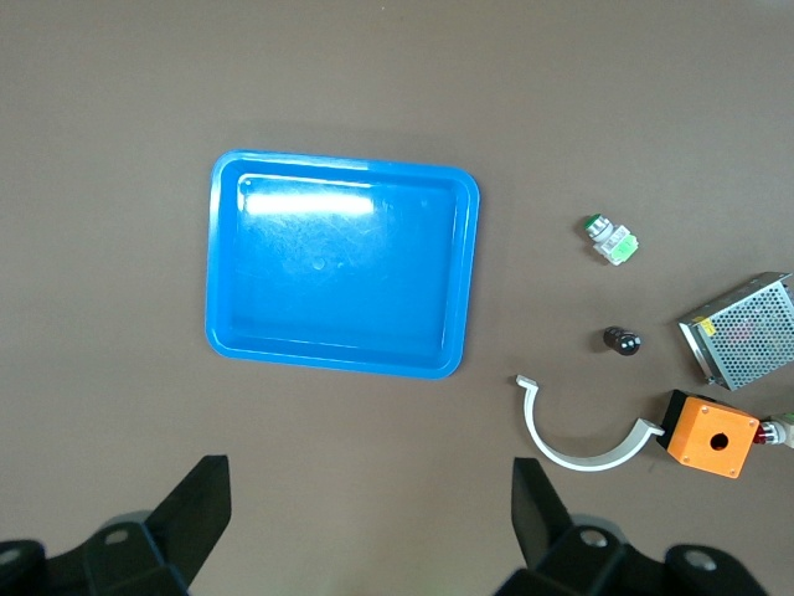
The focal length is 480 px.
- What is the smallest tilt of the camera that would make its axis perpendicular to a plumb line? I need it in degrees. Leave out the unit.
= 82
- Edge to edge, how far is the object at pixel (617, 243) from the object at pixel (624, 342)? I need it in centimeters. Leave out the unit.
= 8.0
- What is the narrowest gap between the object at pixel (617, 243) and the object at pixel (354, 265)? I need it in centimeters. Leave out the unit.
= 13.0
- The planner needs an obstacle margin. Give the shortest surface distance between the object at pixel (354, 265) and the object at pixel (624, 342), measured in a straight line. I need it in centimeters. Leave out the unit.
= 17.8
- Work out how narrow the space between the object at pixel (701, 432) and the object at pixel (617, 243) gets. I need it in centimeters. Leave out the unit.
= 18.2
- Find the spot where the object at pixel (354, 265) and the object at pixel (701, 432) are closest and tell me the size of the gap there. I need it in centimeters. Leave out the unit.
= 27.1
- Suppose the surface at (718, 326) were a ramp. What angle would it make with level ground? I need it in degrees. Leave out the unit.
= 5
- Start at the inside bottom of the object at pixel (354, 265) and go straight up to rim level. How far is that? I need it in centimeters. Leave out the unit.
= 2.7
